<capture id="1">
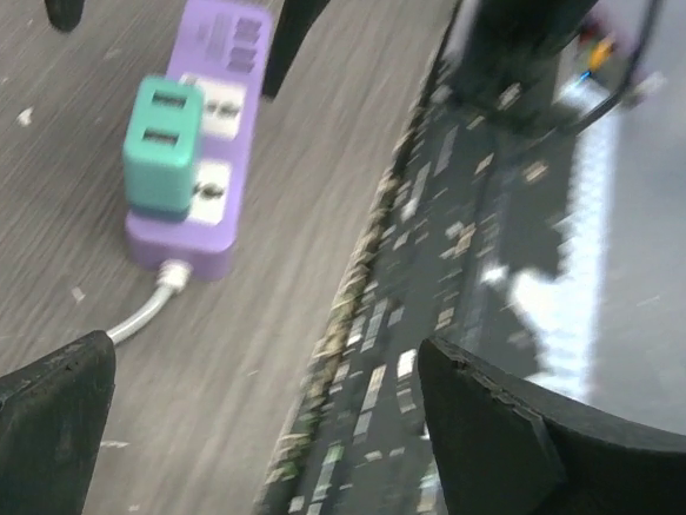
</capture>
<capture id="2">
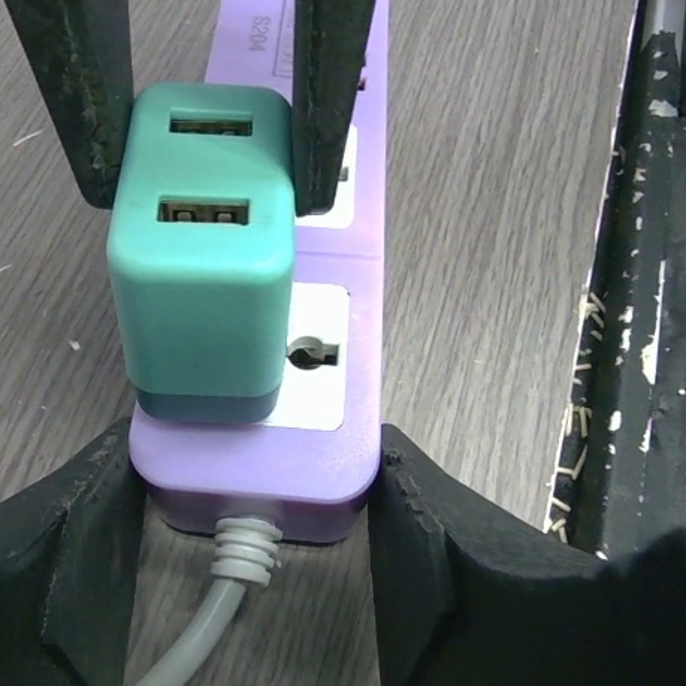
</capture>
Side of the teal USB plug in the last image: left.
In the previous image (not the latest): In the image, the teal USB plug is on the left.
